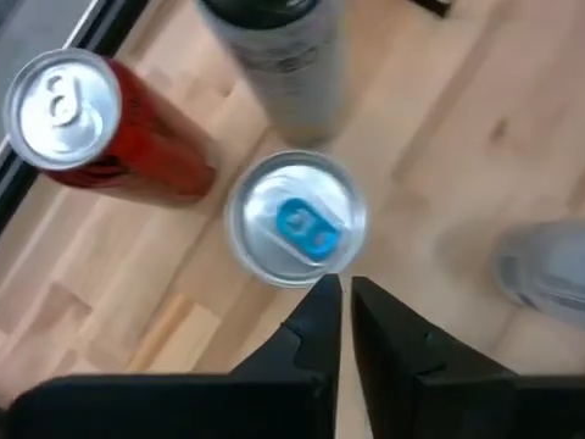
Prompt: Should the camera pan left to bring the red can located at (x=74, y=123) to the centre of the shot?
Response: Yes

Prompt: Gripper's trailing side when heading for the red can located at (x=74, y=123), camera view: right or left?
Response: Right

